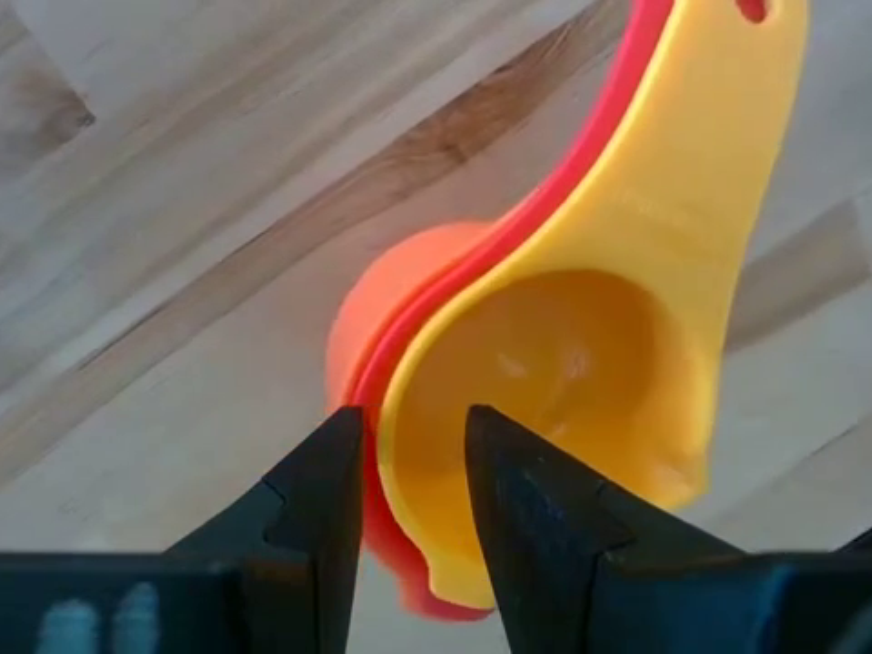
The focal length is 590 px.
Input: What does the arm have to do, in the gripper's frame, to bring its fingertips to the yellow cup at pixel (580,364) (meters)?
Output: right 0.039 metres; up 0.002 metres; forward 0.028 metres
Input: How far should the end effector advance along its axis to be level with the handles at pixel (709,137) (meters)?
Output: around 0.012 metres
Input: What distance lies between the orange cup at pixel (382,327) and the tips of the gripper (meters)?
Output: around 0.021 metres
Input: Sideways adjustment for the handles at pixel (709,137) (meters)?
Output: right 0.050 metres
Input: What's the end-effector-frame vertical offset between the gripper's line and the handles at pixel (709,137) (meters)?
Output: up 0.053 metres
